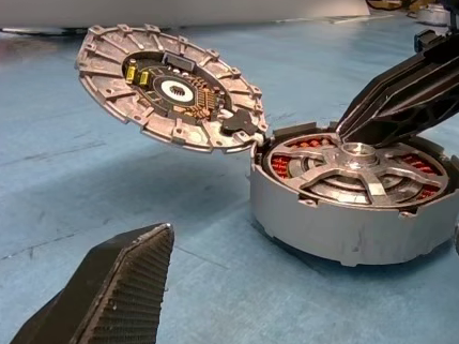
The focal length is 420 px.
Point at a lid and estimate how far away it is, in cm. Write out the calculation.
Position in the image: (154, 79)
Edges: (80, 49), (266, 129)
Apparent span = √((266 - 80)² + (129 - 49)²) = 202 px
True span ≈ 8.9 cm
Depth = focal length × true span / apparent span = 420 × 8.9 / 202 = 18.5 cm
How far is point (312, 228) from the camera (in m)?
0.158
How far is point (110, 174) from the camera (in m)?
0.228
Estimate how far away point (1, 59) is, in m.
0.436
